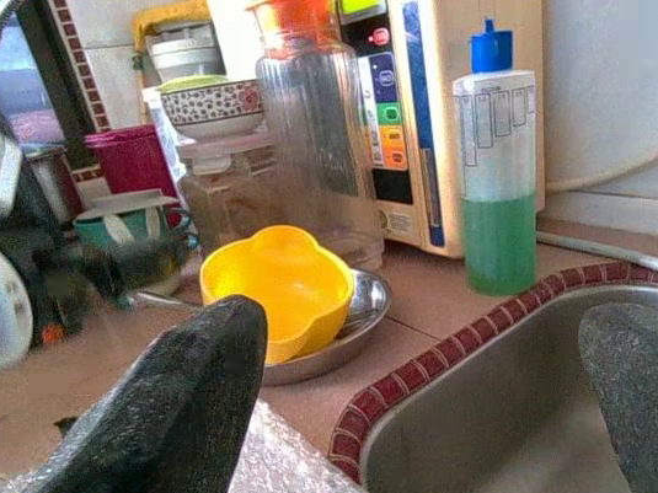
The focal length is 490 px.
If every pixel's y were replaced by height minus y, which side would the green-filled bottle at (496,97) land on, right or left? Answer: right
Where should a robot be, left or right of the green-filled bottle at (496,97), to pull it away from the side edge of the picture it's nearest? Answer: left
